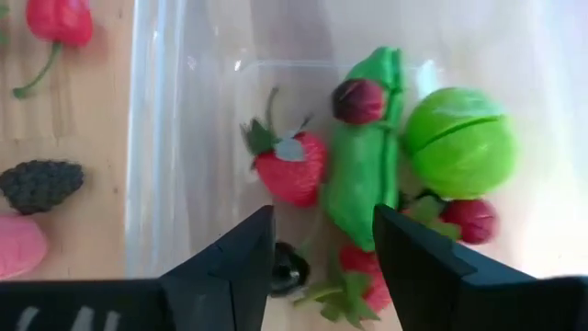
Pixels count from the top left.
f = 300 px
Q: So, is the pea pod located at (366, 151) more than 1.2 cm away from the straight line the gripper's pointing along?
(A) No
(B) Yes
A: (B)
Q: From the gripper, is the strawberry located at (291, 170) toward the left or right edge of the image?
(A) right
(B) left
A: (B)
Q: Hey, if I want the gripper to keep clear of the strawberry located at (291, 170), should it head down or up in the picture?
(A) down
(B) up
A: (A)
